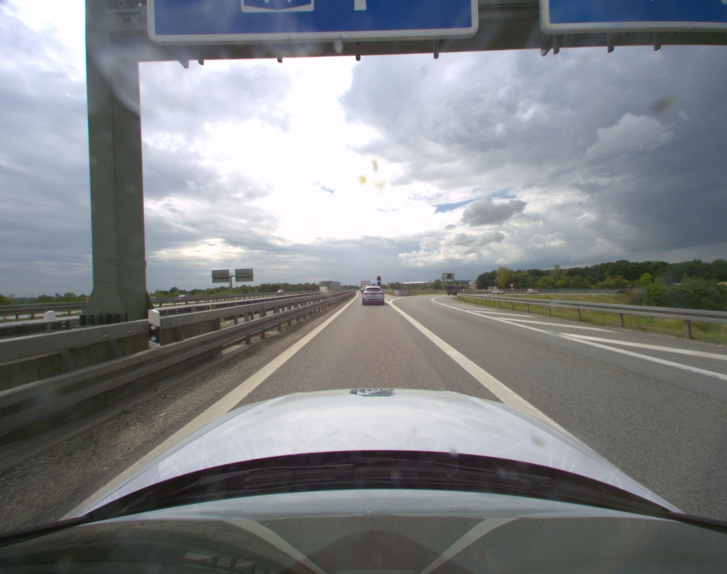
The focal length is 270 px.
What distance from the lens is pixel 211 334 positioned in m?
5.26

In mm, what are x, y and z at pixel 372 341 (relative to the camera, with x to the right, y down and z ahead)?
(114, 1543, 7565)

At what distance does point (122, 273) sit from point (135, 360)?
1704 millimetres

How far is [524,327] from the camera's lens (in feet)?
31.5

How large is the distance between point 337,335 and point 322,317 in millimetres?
6457

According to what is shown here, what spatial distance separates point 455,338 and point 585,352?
9.56ft

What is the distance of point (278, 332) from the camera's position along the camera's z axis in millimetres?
10110

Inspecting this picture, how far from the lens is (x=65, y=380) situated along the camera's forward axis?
2.71 m

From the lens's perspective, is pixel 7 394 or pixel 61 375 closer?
pixel 7 394

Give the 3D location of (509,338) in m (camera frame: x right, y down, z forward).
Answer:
(3.98, 1.47, 7.66)

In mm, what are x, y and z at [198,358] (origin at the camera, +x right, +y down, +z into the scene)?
(-3325, 1411, 5317)

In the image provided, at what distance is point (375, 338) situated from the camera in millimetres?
7995

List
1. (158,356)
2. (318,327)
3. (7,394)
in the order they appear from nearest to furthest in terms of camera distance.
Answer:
(7,394)
(158,356)
(318,327)

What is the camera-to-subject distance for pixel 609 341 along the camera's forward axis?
23.2ft

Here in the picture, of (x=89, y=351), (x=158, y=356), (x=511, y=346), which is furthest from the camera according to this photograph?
(x=511, y=346)

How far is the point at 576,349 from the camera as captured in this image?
632 cm

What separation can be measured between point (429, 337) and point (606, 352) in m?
3.97

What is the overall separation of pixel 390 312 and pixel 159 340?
513 inches

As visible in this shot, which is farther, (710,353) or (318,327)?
(318,327)

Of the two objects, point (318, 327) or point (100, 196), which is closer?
point (100, 196)

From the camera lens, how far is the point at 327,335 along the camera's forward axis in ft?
28.3

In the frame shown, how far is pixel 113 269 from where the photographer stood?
436 centimetres

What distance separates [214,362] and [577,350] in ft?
26.1
